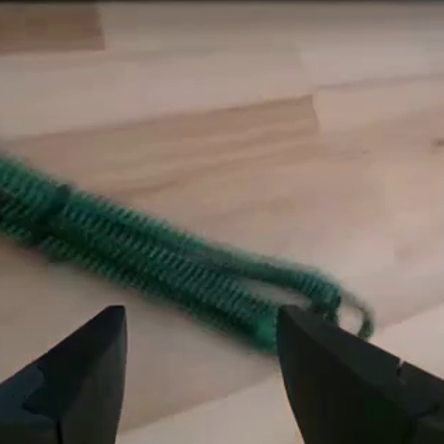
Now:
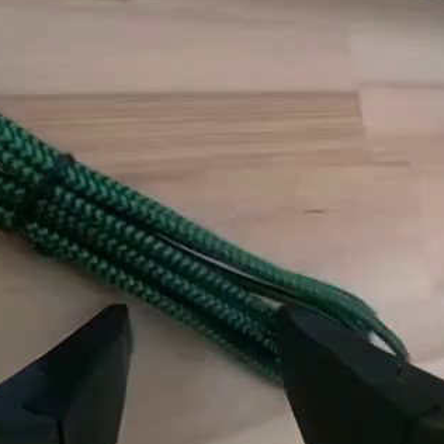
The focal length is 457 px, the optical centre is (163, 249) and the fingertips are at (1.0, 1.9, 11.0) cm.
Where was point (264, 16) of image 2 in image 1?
[223, 44]
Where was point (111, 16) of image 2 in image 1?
[96, 64]
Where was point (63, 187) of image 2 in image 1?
[67, 209]
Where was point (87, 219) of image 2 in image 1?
[90, 232]
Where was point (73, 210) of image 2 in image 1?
[77, 226]
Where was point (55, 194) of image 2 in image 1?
[62, 215]
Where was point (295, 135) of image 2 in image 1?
[261, 140]
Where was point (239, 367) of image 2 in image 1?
[224, 338]
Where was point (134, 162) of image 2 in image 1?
[126, 178]
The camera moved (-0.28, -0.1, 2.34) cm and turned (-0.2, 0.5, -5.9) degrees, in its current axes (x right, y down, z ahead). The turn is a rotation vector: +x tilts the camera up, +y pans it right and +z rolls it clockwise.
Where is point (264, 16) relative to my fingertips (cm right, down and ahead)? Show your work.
Match in image 1: (223, 44)
Lens distortion: small
Without the rotation = (223, 44) rotated by (0.2, -0.5, 5.9) degrees = (240, 49)
Disparity in y = 49 - 16 = 33 px
Pixels from centre = 49 - 249 = -200 px
Depth = (focal length · move down - pixels from centre · move ahead) / disparity = (457 · (-0.1) - (-200) · 2.34) / 33 = (-45.7 - (-468)) / 33 = 422.3 / 33 = 12.8 cm
Right of the camera = (x - centre x) · depth / focal length = (264 - 163) · 12.8 / 457 = 2.8 cm
Down from the camera = (y - centre y) · depth / focal length = (16 - 249) · 12.8 / 457 = -6.5 cm
Offset = (right, down, depth) - fingertips = (2.8, -6.5, 12.8) - (1.0, 1.9, 11.0) = (1.8, -8.4, 1.8) cm
If I closed now, would that point be between the fingertips? no
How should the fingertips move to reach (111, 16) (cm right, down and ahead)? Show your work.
Match in image 1: (96, 64)
Lens distortion: small
Without the rotation = (96, 64) rotated by (0.2, -0.5, 5.9) degrees = (111, 56)
Disparity in y = 56 - 16 = 40 px
Pixels from centre = 56 - 249 = -193 px
Depth = (focal length · move down - pixels from centre · move ahead) / disparity = (457 · (-0.1) - (-193) · 2.34) / 40 = (-45.7 - (-451.62)) / 40 = 405.92 / 40 = 10.1 cm
Right of the camera = (x - centre x) · depth / focal length = (111 - 163) · 10.1 / 457 = -1.1 cm
Down from the camera = (y - centre y) · depth / focal length = (16 - 249) · 10.1 / 457 = -5.1 cm
Offset = (right, down, depth) - fingertips = (-1.1, -5.1, 10.1) - (1.0, 1.9, 11.0) = (-2.1, -7.0, -0.9) cm
If I closed now, would that point be between the fingertips? no
